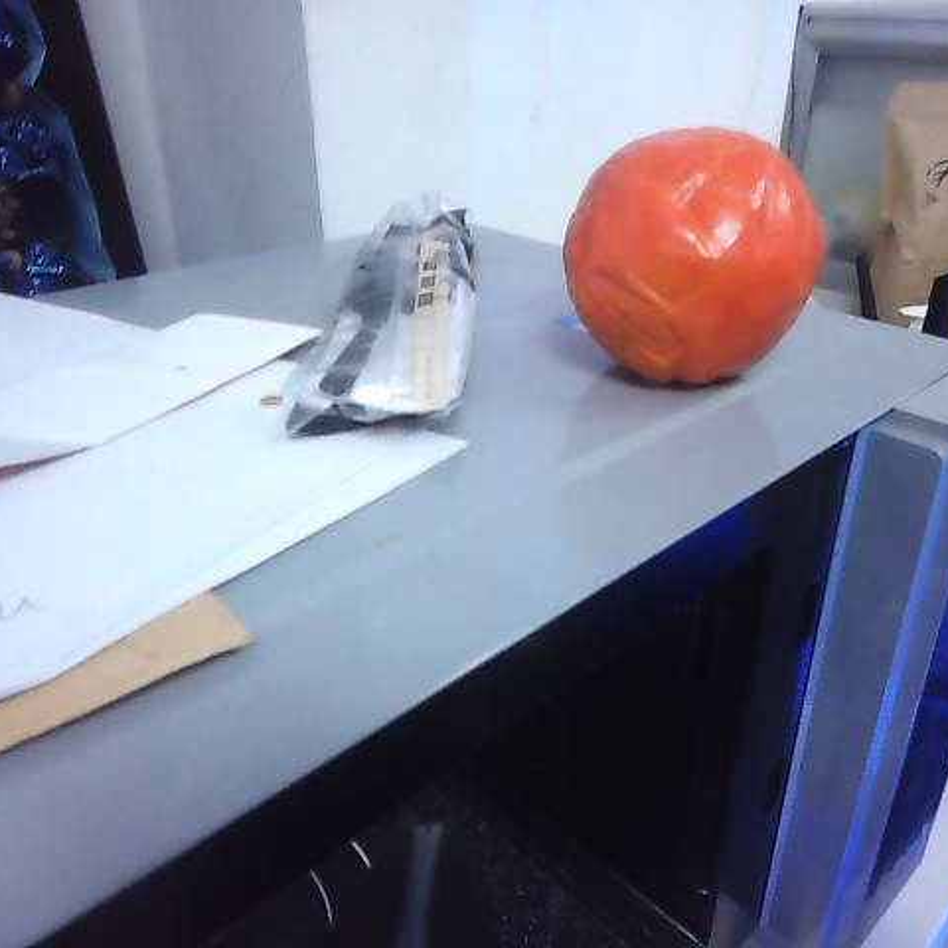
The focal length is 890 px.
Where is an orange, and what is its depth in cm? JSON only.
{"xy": [698, 253], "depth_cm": 24.1}
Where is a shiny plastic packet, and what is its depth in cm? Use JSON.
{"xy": [384, 315], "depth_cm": 30.1}
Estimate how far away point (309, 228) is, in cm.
57.1
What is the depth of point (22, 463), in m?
0.219
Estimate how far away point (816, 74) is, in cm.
107.6
